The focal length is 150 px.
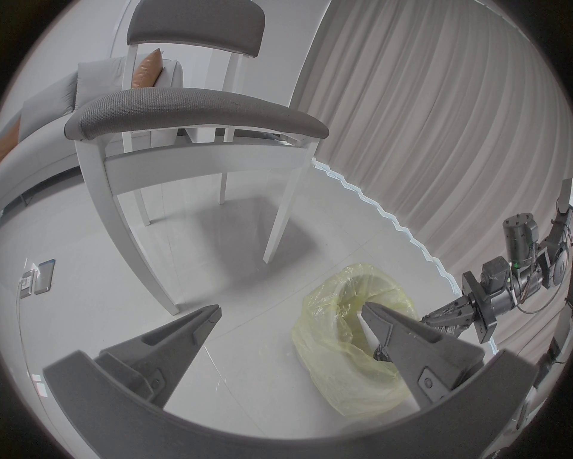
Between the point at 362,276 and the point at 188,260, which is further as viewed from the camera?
the point at 188,260

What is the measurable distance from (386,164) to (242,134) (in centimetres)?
160.1

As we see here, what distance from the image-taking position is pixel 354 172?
1.346m

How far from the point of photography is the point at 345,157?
4.621 ft

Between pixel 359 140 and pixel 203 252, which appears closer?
pixel 203 252

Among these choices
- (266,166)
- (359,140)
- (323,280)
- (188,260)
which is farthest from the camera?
(359,140)

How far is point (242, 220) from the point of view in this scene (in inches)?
25.65

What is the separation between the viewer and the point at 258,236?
0.613 metres

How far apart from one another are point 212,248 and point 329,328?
1.478ft

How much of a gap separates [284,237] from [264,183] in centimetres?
45.7

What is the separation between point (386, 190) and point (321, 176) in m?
0.614

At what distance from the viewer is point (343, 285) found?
262 millimetres

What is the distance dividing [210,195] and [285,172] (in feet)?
2.205

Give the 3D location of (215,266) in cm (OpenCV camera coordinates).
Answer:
(-22.9, 11.4, 46.5)

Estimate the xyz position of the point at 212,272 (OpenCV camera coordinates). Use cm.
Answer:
(-23.0, 13.0, 44.7)

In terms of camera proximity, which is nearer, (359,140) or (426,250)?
(426,250)

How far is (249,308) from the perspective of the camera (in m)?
0.405

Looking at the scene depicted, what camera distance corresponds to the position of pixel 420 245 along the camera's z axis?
41.55 inches

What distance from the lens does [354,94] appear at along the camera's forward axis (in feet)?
3.606

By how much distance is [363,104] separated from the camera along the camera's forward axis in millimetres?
1070

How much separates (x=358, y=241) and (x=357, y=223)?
179 mm

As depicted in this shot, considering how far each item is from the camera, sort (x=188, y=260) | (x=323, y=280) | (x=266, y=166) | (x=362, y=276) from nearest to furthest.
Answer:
(x=266, y=166), (x=362, y=276), (x=188, y=260), (x=323, y=280)

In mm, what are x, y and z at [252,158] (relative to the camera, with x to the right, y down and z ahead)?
(-50, -107, 213)
